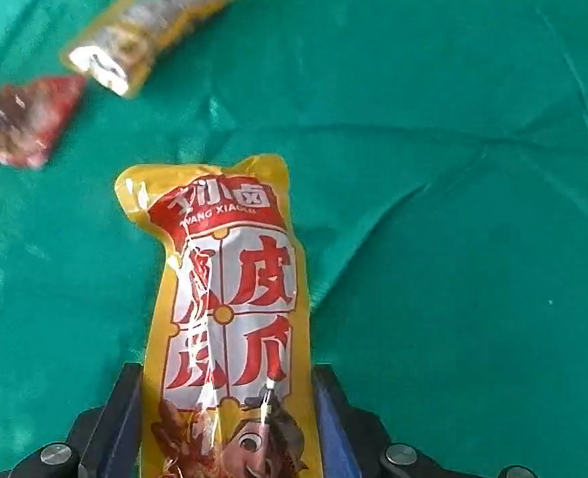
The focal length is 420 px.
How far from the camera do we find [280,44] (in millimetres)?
246

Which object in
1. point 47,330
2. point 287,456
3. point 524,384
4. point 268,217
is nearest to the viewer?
point 287,456

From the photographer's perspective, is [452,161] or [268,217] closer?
[268,217]

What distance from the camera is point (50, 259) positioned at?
0.19 meters

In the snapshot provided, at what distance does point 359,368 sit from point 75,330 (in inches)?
5.19

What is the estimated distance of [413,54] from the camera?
23.4 centimetres

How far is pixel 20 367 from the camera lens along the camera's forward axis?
0.17m

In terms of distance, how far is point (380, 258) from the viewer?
0.18 m

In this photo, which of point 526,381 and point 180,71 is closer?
point 526,381

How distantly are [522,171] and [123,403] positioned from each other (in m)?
0.21

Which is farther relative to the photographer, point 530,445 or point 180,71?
point 180,71

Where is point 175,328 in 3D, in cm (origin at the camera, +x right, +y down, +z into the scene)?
(-3.2, 2.5, 10.9)

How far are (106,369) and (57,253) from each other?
0.236 ft

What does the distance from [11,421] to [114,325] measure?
7.7 cm

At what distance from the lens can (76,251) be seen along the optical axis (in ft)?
0.63

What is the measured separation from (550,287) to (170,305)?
166 millimetres

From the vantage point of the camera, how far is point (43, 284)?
186 millimetres

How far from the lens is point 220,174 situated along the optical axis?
5.17 inches

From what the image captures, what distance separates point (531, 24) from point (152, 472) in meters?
0.35

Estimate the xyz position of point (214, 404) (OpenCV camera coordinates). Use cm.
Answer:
(-1.9, 4.1, 9.5)

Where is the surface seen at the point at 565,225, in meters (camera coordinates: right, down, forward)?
(0.140, -0.009, 0.179)

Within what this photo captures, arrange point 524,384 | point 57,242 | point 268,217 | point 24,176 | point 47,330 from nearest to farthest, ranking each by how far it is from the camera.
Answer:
point 268,217, point 524,384, point 47,330, point 57,242, point 24,176

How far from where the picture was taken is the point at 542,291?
0.17 m
